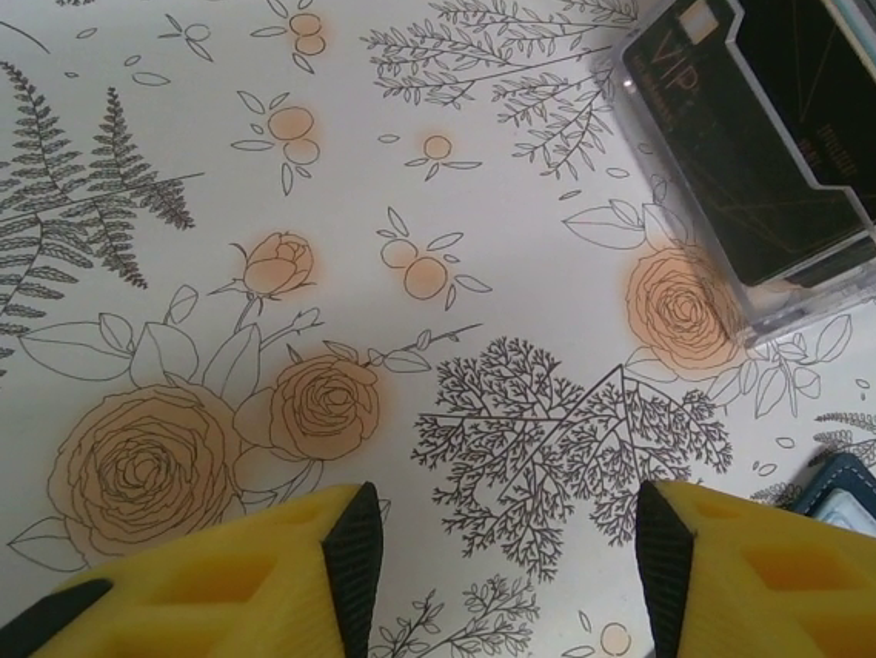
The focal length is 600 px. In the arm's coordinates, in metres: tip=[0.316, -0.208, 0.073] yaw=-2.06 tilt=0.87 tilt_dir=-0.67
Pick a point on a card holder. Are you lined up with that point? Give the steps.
Card holder: pixel (870, 496)
Going straight down, the gripper lands at: (460, 522)
Offset right in the picture ≈ 0.111 m
Offset up in the picture ≈ 0.005 m
Picture right, in the arm's axes = (cos(yaw), sin(yaw)) = (cos(-2.06), sin(-2.06)) = (-0.470, -0.883)
Picture up, in the arm's axes = (-sin(yaw), cos(yaw)) = (0.883, -0.470)
Move = offset right × picture right + offset up × picture up = 0.111 × (-0.470, -0.883) + 0.005 × (0.883, -0.470) = (-0.048, -0.100) m
Goal = tip + move = (0.316, -0.208) + (-0.048, -0.100) = (0.268, -0.308) m
Length of the move = √((-0.048)² + (-0.100)²) = 0.111 m
Lined up (within 0.02 m)? 0.111 ≥ 0.02, so no
